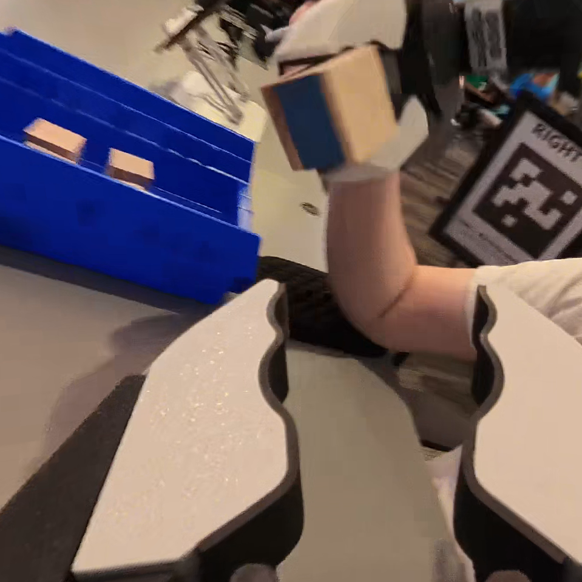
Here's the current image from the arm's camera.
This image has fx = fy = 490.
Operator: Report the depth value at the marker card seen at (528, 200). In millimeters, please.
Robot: 809
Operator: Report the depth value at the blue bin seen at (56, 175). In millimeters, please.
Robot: 415
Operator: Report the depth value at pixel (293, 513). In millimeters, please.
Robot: 74
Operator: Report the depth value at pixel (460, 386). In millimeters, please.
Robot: 1986
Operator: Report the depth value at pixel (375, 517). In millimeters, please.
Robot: 397
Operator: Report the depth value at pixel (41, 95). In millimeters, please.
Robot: 576
